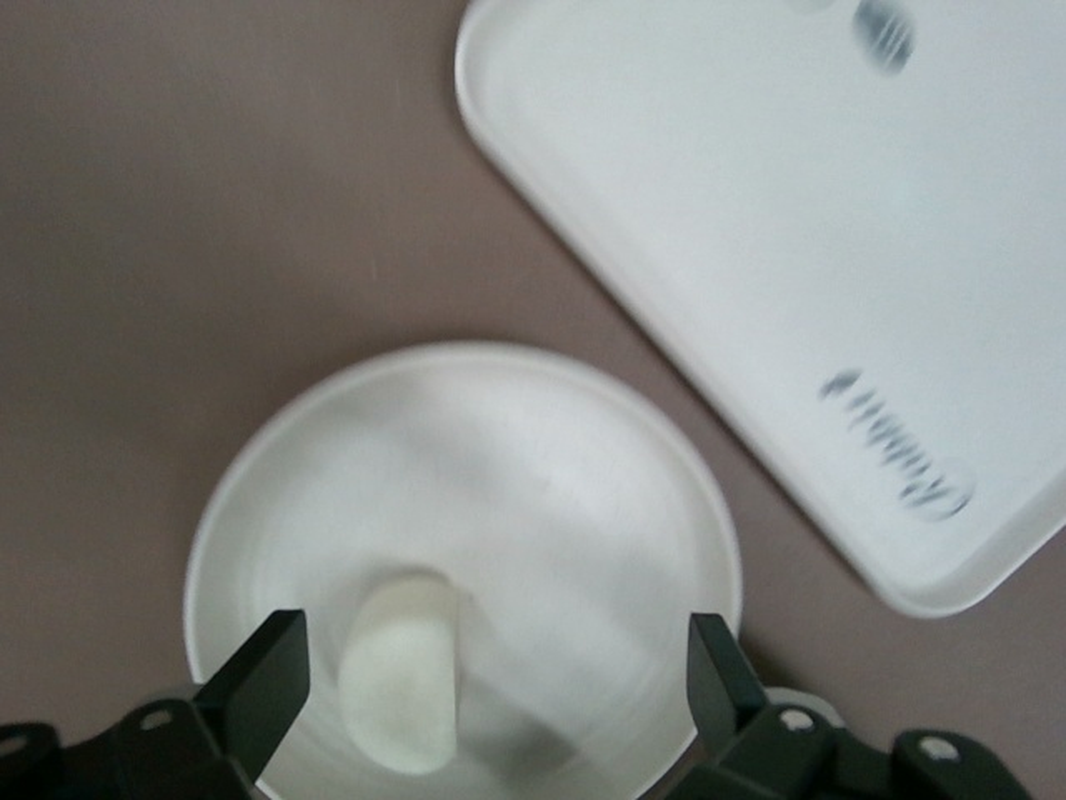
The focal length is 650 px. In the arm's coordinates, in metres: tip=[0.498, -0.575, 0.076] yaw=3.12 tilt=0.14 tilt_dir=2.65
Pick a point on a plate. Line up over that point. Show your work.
Plate: pixel (505, 470)
Where the gripper would land: (483, 539)
Offset right in the image ≈ 0.008 m
Offset up in the image ≈ 0.027 m
Image right, in the arm's axes = (cos(yaw), sin(yaw)) = (cos(3.12), sin(3.12)) = (-1.000, 0.022)
Image up, in the arm's axes = (-sin(yaw), cos(yaw)) = (-0.022, -1.000)
Move = offset right × image right + offset up × image up = 0.008 × (-1.000, 0.022) + 0.027 × (-0.022, -1.000) = (-0.009, -0.027) m
Goal = tip + move = (0.498, -0.575) + (-0.009, -0.027) = (0.489, -0.602) m
Distance to move = √((-0.009)² + (-0.027)²) = 0.028 m
Lined up before the move (within 0.02 m)? 0.028 ≥ 0.02, so no
